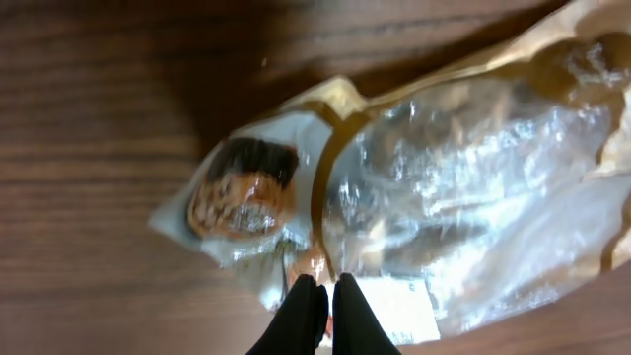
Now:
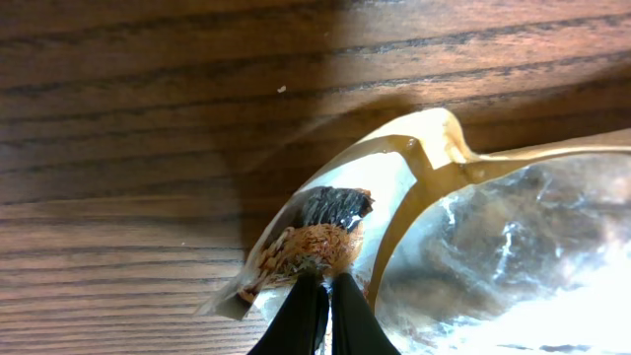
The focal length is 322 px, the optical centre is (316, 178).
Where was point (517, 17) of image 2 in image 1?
[383, 18]
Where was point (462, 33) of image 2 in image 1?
[351, 28]
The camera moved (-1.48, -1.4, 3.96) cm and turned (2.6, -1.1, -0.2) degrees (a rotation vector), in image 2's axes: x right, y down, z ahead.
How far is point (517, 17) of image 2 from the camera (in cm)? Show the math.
In image 1: (383, 18)
Lens distortion: small
Without the rotation = (383, 18) rotated by (-2.6, 1.1, 0.2) degrees = (389, 35)
Parallax in x = 389 − 517 = -128 px
Pixels from centre = 389 − 316 = 73 px
Depth = (focal length × move right − pixels from centre × move ahead) ÷ parallax = (322 × (-1.48) − 73 × 3.96) ÷ (-128) = (-476.56 − 289.08) ÷ (-128) = -765.64 ÷ (-128) = 6.0 cm
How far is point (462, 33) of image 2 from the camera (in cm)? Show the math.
In image 1: (351, 28)
Lens distortion: small
Without the rotation = (351, 28) rotated by (-2.6, 1.1, 0.2) degrees = (357, 45)
Parallax in x = 357 − 462 = -105 px
Pixels from centre = 357 − 316 = 41 px
Depth = (focal length × move right − pixels from centre × move ahead) ÷ parallax = (322 × (-1.48) − 41 × 3.96) ÷ (-105) = (-476.56 − 162.36) ÷ (-105) = -638.92 ÷ (-105) = 6.1 cm
